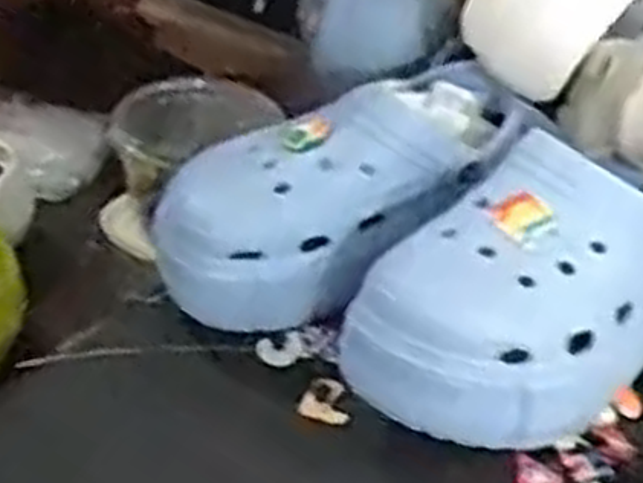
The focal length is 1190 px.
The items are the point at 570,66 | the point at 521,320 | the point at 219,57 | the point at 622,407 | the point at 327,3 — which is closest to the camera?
the point at 521,320

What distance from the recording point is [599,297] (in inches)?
22.70

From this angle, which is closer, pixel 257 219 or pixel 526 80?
pixel 257 219

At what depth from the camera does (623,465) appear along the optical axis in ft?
1.95

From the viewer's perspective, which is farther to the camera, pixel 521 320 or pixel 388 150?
pixel 388 150

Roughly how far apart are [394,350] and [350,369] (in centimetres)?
2.8

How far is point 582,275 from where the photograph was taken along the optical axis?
1.891ft

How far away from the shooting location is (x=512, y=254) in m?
0.58

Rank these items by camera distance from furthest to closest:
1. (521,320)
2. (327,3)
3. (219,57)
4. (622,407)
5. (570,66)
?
(219,57), (327,3), (570,66), (622,407), (521,320)

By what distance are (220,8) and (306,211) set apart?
0.66 m

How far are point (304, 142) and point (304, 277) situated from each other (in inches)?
2.91

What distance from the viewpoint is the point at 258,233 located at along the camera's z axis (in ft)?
2.09

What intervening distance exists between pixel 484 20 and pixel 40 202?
14.91 inches

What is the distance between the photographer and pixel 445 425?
56.5cm

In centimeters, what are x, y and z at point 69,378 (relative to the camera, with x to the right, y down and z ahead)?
(-13.3, 7.2, 63.0)

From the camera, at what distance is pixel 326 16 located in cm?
86.7

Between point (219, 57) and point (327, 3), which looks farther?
point (219, 57)

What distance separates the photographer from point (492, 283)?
0.57 metres

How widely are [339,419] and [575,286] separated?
139 millimetres

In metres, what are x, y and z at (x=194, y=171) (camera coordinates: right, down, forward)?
(-0.070, -0.038, 0.655)

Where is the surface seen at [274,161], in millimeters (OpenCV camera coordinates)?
(-26, -44, 652)

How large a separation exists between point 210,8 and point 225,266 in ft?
2.16

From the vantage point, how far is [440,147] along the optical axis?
25.83 inches
